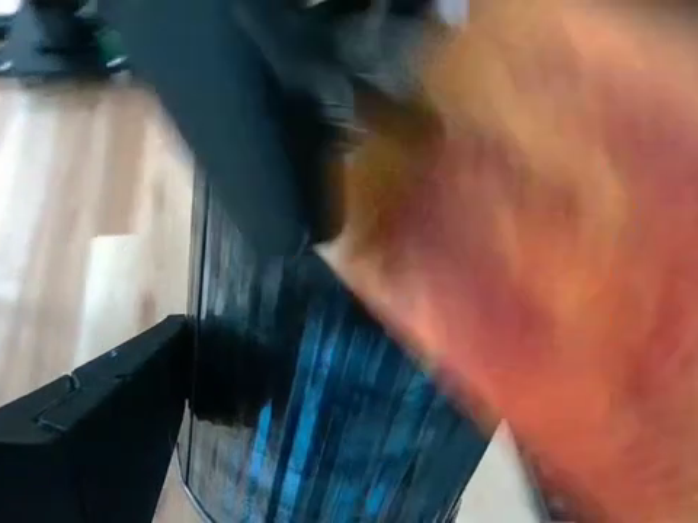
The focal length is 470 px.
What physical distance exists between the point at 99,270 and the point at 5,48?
0.905 feet

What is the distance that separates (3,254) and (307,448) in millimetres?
397

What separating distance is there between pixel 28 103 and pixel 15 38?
71mm

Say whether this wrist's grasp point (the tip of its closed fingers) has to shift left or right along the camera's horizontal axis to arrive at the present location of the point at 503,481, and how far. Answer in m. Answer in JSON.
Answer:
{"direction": "right", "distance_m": 0.104}

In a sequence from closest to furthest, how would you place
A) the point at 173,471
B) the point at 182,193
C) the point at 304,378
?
the point at 304,378 → the point at 173,471 → the point at 182,193

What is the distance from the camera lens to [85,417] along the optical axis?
0.061 metres

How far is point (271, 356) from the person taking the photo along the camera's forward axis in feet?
0.267

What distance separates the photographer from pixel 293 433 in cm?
8.6

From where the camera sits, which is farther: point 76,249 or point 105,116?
point 105,116

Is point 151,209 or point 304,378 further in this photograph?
point 151,209

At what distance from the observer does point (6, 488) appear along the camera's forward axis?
4.7cm

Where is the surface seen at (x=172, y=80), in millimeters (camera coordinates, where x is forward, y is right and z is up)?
(42, -16, 17)

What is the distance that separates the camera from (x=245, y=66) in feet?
0.131

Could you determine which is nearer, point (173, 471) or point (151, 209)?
point (173, 471)

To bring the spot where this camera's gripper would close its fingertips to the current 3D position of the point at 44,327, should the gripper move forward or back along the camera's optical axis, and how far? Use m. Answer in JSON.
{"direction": "forward", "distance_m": 0.232}

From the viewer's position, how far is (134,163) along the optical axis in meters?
0.425

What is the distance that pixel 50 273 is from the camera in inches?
14.30

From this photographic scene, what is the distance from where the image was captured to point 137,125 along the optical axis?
44.8 centimetres

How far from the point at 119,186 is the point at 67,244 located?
70 millimetres

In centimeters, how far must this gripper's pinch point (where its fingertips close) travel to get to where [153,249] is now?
32.2

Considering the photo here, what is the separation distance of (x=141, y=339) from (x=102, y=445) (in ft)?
0.090

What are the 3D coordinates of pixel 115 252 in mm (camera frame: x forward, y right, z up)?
(379, -196, 8)

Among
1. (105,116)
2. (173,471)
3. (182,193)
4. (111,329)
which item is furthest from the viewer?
(105,116)

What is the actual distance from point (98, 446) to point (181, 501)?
277mm

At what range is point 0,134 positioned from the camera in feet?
1.399

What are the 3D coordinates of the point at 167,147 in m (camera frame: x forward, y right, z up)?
(0.439, -0.174, 0.110)

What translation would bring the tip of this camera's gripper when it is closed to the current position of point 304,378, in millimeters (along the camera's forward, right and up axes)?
(-29, -9, 0)
